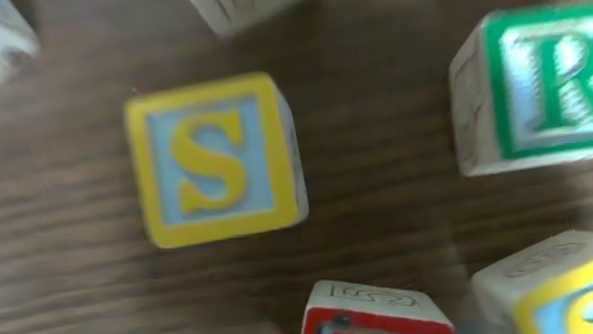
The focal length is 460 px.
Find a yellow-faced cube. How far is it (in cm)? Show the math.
Location: (210, 129)
Edges: (202, 85), (231, 236)
Size in pixels = √((231 − 202)² + (236 − 85)²) = 154 px
True size ≈ 3.0 cm
Distance from the camera = focal length × true size ÷ size in pixels = 460 × 3.0 ÷ 154 = 9.0 cm
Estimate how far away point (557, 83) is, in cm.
8.7
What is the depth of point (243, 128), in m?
0.09
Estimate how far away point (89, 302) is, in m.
0.12
